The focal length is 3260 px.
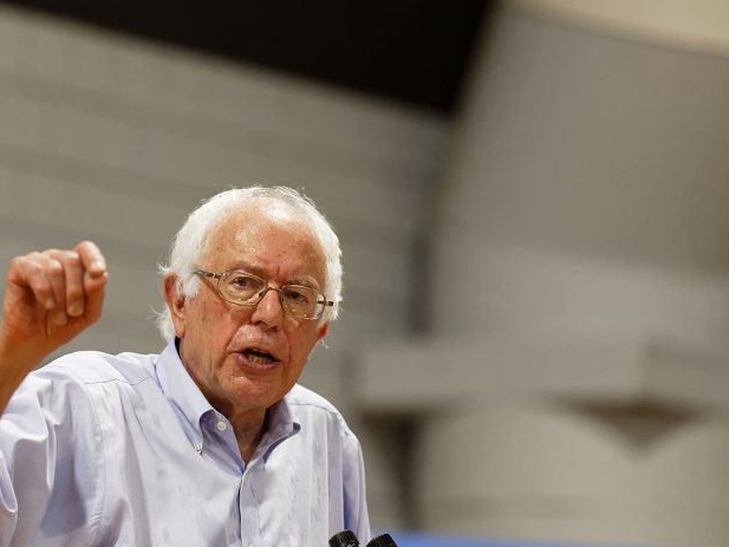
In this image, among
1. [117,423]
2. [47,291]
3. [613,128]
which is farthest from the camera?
[613,128]

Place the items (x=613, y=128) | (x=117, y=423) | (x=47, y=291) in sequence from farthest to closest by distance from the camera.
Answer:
(x=613, y=128)
(x=117, y=423)
(x=47, y=291)

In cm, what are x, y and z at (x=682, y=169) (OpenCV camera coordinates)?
(131, -43, 1348)

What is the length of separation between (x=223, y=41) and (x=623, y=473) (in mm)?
2530

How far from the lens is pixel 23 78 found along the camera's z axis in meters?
12.9

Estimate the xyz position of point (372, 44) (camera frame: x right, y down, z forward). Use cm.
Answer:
(4, -103, 1468)

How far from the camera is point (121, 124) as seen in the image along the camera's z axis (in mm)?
13421

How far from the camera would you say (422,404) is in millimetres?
13976

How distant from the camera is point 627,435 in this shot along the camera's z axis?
1356 cm

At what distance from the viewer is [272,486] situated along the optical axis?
5.06 meters

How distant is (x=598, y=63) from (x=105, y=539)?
9.01 m

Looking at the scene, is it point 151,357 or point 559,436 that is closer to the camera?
point 151,357

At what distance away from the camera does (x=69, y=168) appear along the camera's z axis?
516 inches

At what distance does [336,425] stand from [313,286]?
57cm

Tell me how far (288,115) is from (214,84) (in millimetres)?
558

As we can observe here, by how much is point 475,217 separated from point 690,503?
1.62 metres

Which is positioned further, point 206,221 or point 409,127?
point 409,127

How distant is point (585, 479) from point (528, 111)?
163 centimetres

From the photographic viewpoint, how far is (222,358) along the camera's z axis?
4.98m

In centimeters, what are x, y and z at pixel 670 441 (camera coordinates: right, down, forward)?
(127, 70, 1357)

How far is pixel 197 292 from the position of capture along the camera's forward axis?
16.6ft

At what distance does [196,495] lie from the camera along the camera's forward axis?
4.84 metres

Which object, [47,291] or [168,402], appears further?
[168,402]
